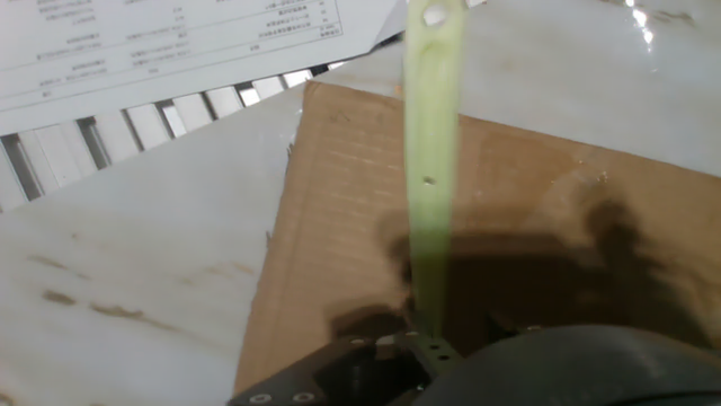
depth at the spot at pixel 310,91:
11.6 inches
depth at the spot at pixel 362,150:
11.6 inches
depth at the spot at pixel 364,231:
11.5 inches
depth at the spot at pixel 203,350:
11.6 inches
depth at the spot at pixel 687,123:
11.9 inches
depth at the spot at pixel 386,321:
11.5 inches
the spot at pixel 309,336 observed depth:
11.5 inches
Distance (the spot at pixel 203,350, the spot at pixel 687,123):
12.3 inches
